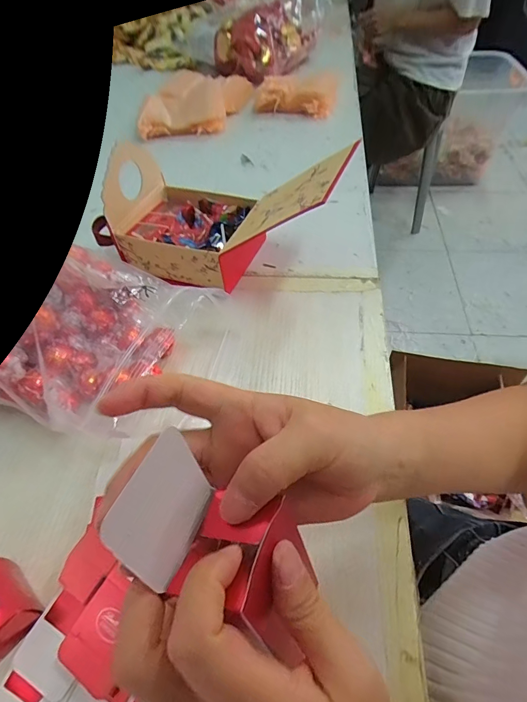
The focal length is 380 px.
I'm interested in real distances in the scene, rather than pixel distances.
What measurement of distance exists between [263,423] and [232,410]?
1.5cm

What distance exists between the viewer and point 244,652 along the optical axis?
0.406 feet

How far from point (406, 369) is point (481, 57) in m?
1.747

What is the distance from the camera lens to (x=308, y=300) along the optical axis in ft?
1.428

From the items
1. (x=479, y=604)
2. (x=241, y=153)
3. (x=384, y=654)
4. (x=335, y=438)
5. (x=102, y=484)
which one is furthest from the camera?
(x=241, y=153)

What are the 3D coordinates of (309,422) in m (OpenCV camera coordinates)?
(0.020, 0.031, 0.164)

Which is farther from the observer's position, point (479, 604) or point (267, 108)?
point (267, 108)

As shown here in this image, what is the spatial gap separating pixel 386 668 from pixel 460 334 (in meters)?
1.227

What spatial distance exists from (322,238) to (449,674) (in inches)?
17.25

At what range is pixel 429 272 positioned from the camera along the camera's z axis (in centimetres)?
148.6

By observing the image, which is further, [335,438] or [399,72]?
[399,72]

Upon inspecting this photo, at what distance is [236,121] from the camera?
2.442ft

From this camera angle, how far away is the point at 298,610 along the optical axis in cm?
15.0

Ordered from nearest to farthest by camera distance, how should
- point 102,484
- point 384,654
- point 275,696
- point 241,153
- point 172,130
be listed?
point 275,696 < point 384,654 < point 102,484 < point 241,153 < point 172,130

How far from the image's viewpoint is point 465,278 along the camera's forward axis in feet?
4.763

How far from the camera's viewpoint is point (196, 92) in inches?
30.17

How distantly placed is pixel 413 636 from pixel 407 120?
5.049ft

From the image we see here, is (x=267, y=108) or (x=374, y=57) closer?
(x=267, y=108)

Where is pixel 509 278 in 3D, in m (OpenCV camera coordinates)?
(0.928, -0.274, 1.452)

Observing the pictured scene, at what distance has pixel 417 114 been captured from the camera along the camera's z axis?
1.337 metres

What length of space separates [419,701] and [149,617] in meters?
0.197

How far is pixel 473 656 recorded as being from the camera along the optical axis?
24.9 cm

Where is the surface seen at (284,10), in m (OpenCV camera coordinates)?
(0.046, -0.757, 0.852)
